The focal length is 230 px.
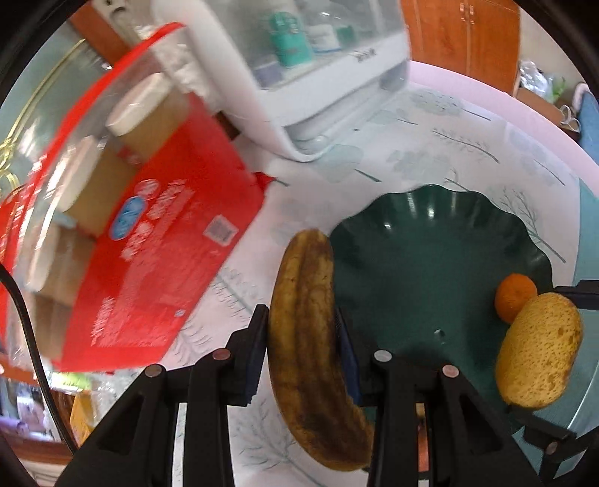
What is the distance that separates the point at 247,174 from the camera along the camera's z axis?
221mm

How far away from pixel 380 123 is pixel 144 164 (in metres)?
0.27

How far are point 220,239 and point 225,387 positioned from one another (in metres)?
0.17

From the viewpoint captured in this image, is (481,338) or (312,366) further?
(481,338)

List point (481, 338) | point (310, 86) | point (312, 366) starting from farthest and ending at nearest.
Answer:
point (310, 86)
point (481, 338)
point (312, 366)

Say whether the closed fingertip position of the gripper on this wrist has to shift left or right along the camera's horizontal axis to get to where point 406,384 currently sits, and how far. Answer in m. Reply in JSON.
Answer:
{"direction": "right", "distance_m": 0.035}

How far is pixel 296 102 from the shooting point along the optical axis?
16.7 centimetres

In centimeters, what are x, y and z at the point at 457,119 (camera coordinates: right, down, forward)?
(20.9, -17.6, 21.0)

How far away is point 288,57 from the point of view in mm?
208

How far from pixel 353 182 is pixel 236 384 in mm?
213

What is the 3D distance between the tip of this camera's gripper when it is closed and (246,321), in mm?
100

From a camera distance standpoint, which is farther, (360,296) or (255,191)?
(255,191)

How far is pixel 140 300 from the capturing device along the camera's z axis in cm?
16.3

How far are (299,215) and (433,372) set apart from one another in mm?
195

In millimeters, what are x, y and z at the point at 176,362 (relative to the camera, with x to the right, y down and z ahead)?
(-143, 127, 221)

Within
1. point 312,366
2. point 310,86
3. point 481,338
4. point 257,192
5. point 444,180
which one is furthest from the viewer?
point 257,192

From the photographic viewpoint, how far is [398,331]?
156 millimetres

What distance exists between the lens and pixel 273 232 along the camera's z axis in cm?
23.9

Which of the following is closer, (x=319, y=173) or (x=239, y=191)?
(x=239, y=191)

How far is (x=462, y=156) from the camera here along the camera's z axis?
192 mm

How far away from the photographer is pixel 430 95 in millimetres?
239

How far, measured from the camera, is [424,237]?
0.17 m

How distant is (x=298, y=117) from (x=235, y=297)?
0.18 metres

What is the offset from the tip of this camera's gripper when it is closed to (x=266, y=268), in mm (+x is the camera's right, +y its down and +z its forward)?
(-31, -20, 95)

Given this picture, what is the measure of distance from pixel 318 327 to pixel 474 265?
0.490 feet

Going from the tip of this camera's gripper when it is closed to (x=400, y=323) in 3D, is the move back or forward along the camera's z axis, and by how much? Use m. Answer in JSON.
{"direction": "forward", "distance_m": 0.027}

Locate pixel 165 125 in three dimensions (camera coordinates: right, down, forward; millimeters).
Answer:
(-89, -86, 118)
